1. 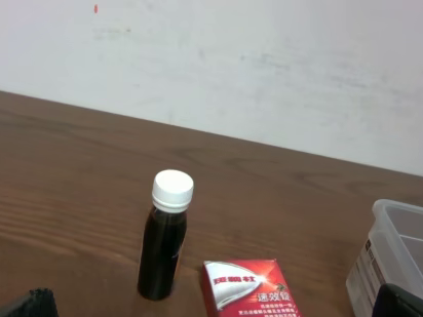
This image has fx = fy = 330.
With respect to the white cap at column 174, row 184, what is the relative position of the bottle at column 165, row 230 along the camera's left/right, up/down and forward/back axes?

0.008 meters left, 0.035 meters down and 0.011 meters forward

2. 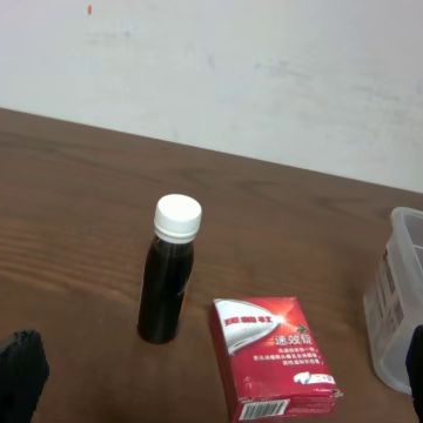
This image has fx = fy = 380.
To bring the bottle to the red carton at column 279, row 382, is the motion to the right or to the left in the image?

right

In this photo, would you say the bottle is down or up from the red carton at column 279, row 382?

up

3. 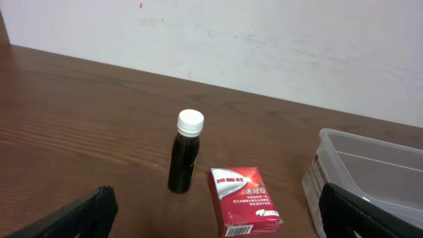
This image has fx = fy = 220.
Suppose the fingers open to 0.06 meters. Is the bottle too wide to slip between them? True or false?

false

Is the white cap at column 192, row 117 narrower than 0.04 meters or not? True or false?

true

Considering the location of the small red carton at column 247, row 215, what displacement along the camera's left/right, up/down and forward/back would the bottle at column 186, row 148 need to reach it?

0.071 meters right, 0.075 meters down and 0.006 meters back

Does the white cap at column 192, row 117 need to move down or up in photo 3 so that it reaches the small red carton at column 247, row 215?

down

